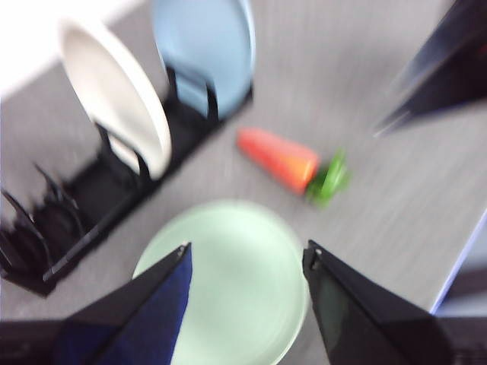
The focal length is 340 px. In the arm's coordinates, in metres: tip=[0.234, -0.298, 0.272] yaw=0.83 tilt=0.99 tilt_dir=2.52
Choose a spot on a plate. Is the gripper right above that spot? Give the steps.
Plate: at (247, 304)
Going straight down, the gripper lands at: (297, 363)
Error right in the image ≈ -0.050 m
Error up in the image ≈ 0.059 m
Image right, in the arm's axes = (cos(yaw), sin(yaw)) = (cos(0.83), sin(0.83)) = (0.675, 0.738)
Image up, in the arm's axes = (-sin(yaw), cos(yaw)) = (-0.738, 0.675)
Move = error right × image right + error up × image up = -0.050 × (0.675, 0.738) + 0.059 × (-0.738, 0.675) = (-0.077, 0.003) m
Target = tip + move = (0.234, -0.298) + (-0.077, 0.003) = (0.157, -0.295) m
Length of the move = √((-0.077)² + 0.003²) = 0.077 m
Lined up (within 0.02 m)? 0.077 ≥ 0.02, so no
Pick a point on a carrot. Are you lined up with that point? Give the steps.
Carrot: at (290, 161)
Going straight down, the gripper lands at: (297, 363)
Error right in the image ≈ 0.013 m (measured in the arm's xy plane; from this camera angle, the point appears left of the landing spot)
Error up in the image ≈ 0.229 m
Image right, in the arm's axes = (cos(yaw), sin(yaw)) = (cos(0.83), sin(0.83)) = (0.675, 0.738)
Image up, in the arm's axes = (-sin(yaw), cos(yaw)) = (-0.738, 0.675)
Move = error right × image right + error up × image up = 0.013 × (0.675, 0.738) + 0.229 × (-0.738, 0.675) = (-0.160, 0.164) m
Target = tip + move = (0.234, -0.298) + (-0.160, 0.164) = (0.074, -0.134) m
Length of the move = √((-0.160)² + 0.164²) = 0.229 m
Lined up (within 0.02 m)? 0.229 ≥ 0.02, so no
